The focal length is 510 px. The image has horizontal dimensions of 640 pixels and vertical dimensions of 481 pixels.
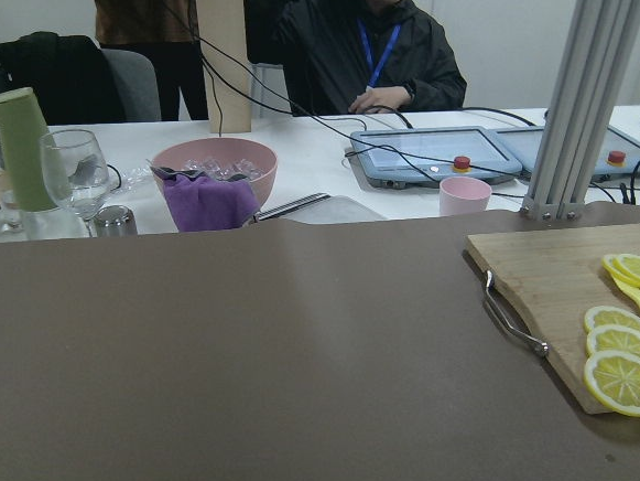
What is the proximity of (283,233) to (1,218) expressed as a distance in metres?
0.51

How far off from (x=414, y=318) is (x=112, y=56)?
111.3 cm

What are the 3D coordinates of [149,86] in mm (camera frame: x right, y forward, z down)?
(-436, 1304, -393)

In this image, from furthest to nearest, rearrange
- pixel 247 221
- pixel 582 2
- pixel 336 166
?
pixel 336 166 > pixel 247 221 > pixel 582 2

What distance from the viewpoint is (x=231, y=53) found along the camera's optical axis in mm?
1071

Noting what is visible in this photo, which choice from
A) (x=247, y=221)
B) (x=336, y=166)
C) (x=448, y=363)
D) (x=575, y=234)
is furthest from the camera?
(x=336, y=166)

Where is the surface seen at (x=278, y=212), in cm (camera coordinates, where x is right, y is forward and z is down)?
(-6.6, 81.1, -4.5)

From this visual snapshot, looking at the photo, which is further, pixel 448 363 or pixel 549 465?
pixel 448 363

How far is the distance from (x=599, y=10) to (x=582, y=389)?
1.224ft

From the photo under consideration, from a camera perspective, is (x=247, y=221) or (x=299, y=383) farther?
(x=247, y=221)

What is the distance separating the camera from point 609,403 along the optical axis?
380 millimetres

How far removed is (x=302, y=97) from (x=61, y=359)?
4.132 feet

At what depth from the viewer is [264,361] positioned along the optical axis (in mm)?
434

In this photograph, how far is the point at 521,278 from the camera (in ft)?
1.69

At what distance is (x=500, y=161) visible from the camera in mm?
980

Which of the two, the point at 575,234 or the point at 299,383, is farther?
the point at 575,234

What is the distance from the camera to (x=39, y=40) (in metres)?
1.19

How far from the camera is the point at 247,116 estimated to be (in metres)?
1.14

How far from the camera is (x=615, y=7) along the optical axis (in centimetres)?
51.2

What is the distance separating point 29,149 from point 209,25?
0.53m

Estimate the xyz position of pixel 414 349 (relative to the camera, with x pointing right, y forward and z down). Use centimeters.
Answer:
(8.3, 45.0, 9.5)

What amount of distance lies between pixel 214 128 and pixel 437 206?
1.772ft

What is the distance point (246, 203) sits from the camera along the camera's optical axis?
713 mm
